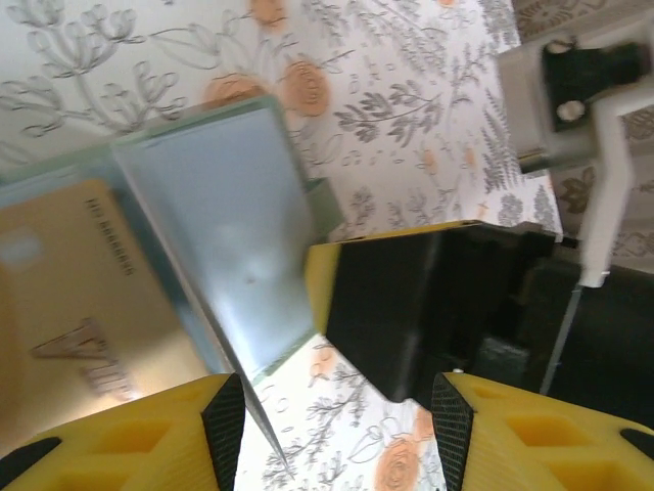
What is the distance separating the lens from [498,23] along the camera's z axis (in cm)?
35.4

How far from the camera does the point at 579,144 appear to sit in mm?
114

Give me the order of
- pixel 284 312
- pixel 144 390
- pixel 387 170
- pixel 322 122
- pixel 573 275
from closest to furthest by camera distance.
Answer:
pixel 573 275 → pixel 144 390 → pixel 284 312 → pixel 322 122 → pixel 387 170

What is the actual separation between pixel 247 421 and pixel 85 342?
0.240ft

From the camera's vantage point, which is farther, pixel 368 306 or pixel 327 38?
pixel 327 38

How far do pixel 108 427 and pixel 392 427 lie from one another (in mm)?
184

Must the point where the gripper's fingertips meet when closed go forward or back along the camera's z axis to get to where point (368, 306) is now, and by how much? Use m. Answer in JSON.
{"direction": "forward", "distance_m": 0.041}

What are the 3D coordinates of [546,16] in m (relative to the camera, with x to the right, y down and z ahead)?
(0.230, -0.244, 0.420)

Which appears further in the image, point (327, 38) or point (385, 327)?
point (327, 38)

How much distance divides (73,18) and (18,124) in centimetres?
3.9

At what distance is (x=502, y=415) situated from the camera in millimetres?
70

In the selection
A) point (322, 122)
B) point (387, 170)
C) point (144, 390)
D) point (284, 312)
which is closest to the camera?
point (144, 390)

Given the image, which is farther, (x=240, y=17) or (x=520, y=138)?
(x=240, y=17)

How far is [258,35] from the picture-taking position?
17.2cm

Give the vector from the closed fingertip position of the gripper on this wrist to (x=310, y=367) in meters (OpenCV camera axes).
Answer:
(-0.011, 0.021, 0.089)

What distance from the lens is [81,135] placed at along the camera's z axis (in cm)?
12.3

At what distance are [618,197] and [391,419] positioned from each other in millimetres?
164

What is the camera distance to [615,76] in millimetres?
107

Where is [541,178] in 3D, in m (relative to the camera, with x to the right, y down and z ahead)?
(0.217, -0.070, 0.407)

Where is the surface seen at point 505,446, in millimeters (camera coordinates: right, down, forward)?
(27, 31, 60)

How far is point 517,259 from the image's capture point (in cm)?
11.7

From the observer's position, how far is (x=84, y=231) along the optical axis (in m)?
0.115

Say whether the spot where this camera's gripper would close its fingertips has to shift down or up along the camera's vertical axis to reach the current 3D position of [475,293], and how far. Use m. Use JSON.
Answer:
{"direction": "up", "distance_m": 0.020}

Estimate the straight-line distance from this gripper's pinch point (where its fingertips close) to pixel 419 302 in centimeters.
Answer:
4.3

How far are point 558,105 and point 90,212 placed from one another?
0.141m

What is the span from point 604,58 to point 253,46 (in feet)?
0.425

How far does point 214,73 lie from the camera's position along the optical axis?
0.156m
